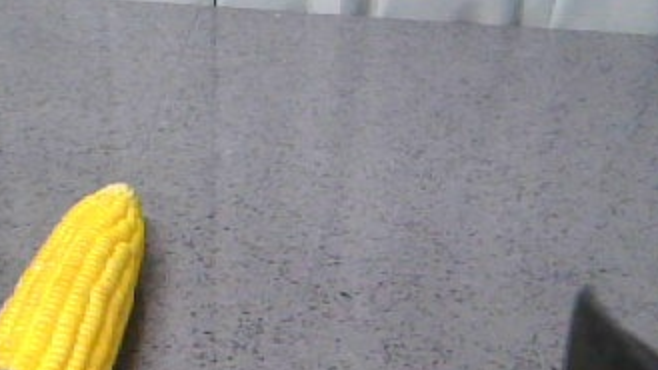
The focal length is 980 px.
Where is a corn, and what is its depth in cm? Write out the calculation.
Location: (55, 337)
Edge pixels: (1, 311), (117, 350)
Apparent size = √((117 - 1)² + (350 - 311)²) = 122 px
Actual size ≈ 4.8 cm
Depth = focal length × actual size / apparent size = 980 × 4.8 / 122 = 38.6 cm
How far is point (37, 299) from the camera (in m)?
0.392
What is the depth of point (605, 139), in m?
0.625
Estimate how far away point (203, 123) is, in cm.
62.4
